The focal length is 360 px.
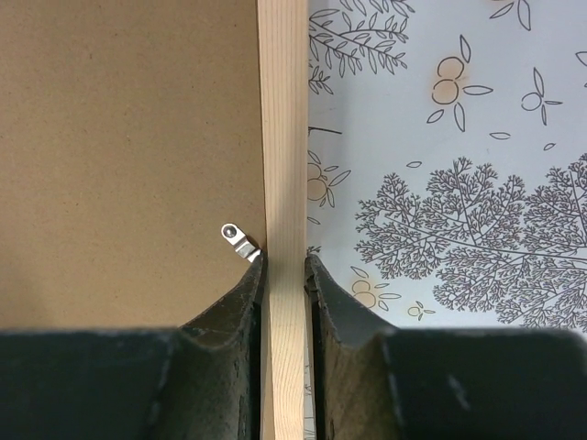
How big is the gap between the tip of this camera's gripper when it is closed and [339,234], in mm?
27

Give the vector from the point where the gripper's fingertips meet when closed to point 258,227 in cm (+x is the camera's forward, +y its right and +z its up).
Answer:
(0.6, -1.2, 1.5)

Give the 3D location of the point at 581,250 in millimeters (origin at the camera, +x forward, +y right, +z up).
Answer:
(152, 124, -13)

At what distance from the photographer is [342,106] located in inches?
5.33

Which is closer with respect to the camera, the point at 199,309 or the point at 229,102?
the point at 229,102

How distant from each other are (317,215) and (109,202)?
9.0cm

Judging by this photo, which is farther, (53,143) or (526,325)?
(526,325)

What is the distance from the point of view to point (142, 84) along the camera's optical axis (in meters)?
0.13

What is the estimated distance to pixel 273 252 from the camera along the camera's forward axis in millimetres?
147

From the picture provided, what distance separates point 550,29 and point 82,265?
210 mm

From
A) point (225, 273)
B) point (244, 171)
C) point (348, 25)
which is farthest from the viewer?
point (225, 273)

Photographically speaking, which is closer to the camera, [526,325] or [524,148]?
[524,148]

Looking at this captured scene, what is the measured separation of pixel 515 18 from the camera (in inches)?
4.74

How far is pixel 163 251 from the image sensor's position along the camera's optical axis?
0.16 m

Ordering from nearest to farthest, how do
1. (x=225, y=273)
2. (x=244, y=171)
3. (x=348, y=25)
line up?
1. (x=348, y=25)
2. (x=244, y=171)
3. (x=225, y=273)

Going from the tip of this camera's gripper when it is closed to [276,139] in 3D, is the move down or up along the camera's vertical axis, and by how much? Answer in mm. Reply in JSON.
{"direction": "up", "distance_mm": 47}

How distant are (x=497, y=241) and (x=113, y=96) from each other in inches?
6.58

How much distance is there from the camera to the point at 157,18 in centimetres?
12.4

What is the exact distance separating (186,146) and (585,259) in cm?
17.5

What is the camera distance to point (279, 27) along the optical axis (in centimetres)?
11.8

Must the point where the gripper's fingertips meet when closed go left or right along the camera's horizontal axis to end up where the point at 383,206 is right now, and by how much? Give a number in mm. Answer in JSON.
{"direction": "right", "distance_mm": 41}

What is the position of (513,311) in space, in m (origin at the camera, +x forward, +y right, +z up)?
(0.166, 0.103, -0.042)

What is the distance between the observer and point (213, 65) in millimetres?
130

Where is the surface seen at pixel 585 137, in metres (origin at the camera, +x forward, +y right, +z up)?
(0.134, 0.110, 0.032)

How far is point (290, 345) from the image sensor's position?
0.552ft

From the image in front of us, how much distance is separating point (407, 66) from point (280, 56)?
0.152 feet

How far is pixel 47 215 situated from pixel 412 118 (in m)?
0.16
